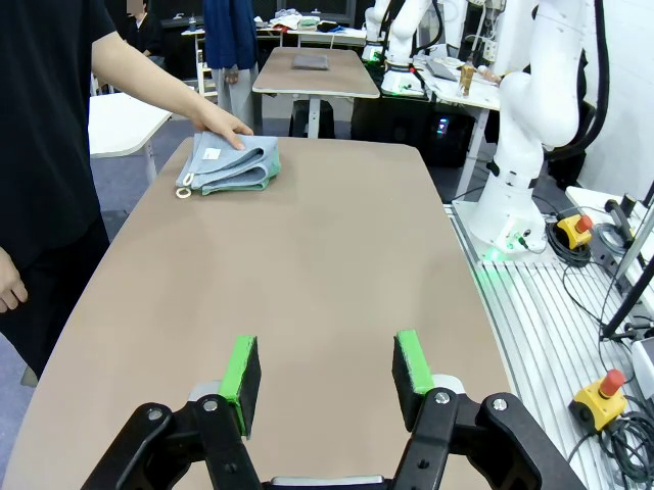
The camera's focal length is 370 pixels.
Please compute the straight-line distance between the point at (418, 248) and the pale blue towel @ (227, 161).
408 millimeters
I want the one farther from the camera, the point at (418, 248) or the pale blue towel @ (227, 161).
The pale blue towel @ (227, 161)
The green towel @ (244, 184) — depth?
693 millimeters
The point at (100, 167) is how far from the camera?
2566 millimeters
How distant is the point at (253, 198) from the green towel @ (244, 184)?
38 millimeters
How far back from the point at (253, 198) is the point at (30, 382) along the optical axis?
498 millimeters
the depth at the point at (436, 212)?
687 millimeters
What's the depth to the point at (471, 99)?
1701 millimeters
